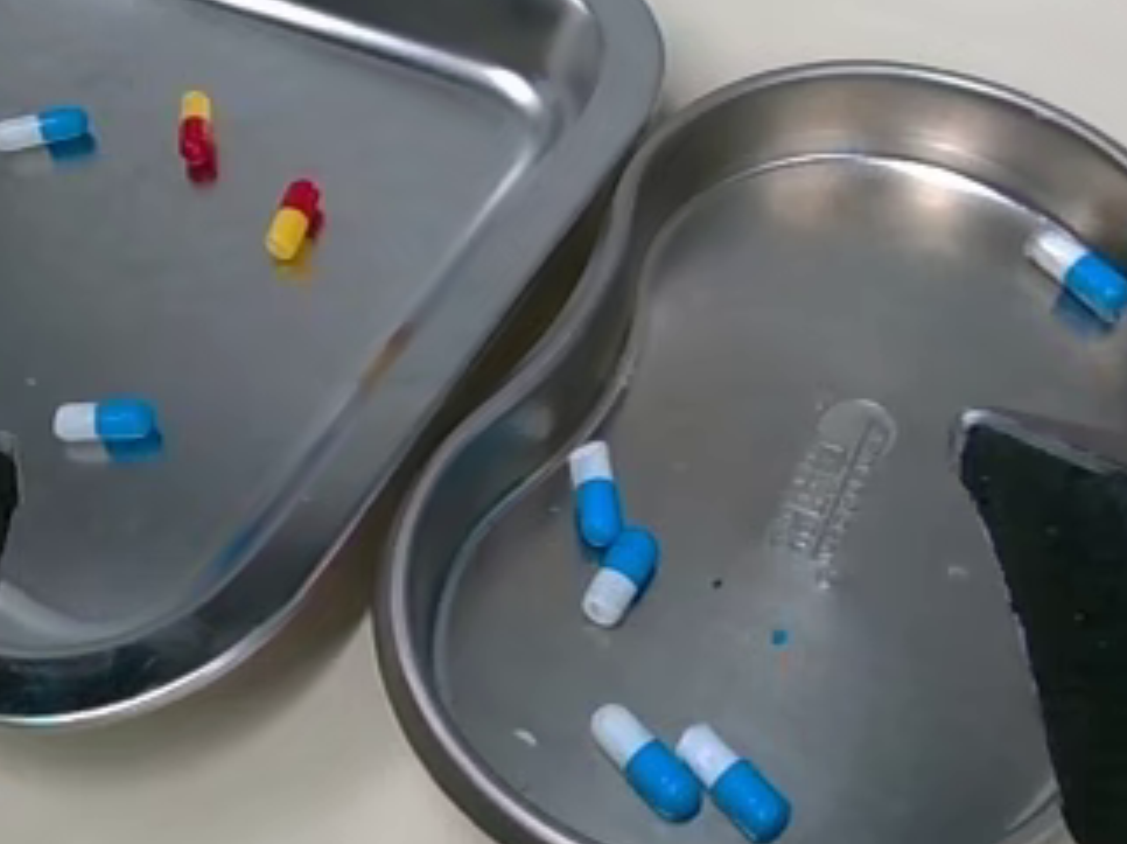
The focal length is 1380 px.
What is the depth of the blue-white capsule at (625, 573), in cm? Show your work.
Actual size ≈ 1.8 cm
Edges: (599, 626), (646, 532)
Size in pixels = √((646 - 599)² + (626 - 532)²) = 105 px
Depth = focal length × actual size / size in pixels = 1380 × 1.8 / 105 = 23.7 cm
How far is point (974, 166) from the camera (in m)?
0.27
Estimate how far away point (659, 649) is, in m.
0.22
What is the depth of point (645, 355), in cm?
25.5
